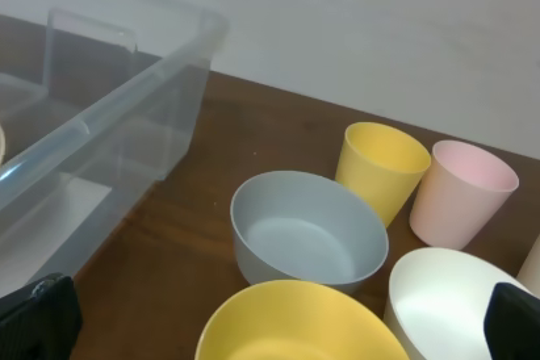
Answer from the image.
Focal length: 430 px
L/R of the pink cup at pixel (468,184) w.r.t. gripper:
right
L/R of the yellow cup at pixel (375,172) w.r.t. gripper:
right
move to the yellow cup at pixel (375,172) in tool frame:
right by 3.0 inches, then down by 3.2 inches, then forward by 9.2 inches
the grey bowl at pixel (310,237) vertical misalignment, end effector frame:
down by 5.5 inches
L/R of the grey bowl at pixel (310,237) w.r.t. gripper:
right
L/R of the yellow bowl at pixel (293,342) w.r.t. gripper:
right
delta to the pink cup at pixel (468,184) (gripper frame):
right by 6.0 inches, then down by 3.5 inches, then forward by 9.1 inches
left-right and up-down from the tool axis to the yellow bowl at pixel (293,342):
right by 0.4 inches, then down by 5.8 inches
